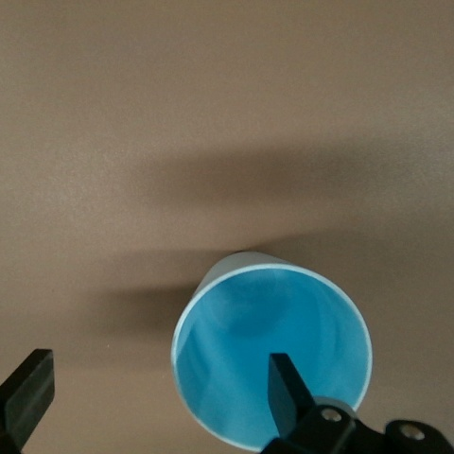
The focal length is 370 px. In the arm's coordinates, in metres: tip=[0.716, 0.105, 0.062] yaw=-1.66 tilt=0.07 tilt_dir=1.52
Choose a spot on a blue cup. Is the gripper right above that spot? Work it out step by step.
Blue cup: at (258, 305)
Where the gripper would land: (174, 324)
Error right in the image ≈ 0.050 m
Error up in the image ≈ 0.013 m
Image right, in the arm's axes = (cos(yaw), sin(yaw)) = (cos(-1.66), sin(-1.66)) = (-0.089, -0.996)
Image up, in the arm's axes = (-sin(yaw), cos(yaw)) = (0.996, -0.089)
Move = error right × image right + error up × image up = 0.050 × (-0.089, -0.996) + 0.013 × (0.996, -0.089) = (0.008, -0.051) m
New position = tip + move = (0.716, 0.105) + (0.008, -0.051) = (0.724, 0.054) m
Distance to move = √(0.008² + (-0.051)²) = 0.052 m
Lined up (within 0.02 m)? 0.052 ≥ 0.02, so no
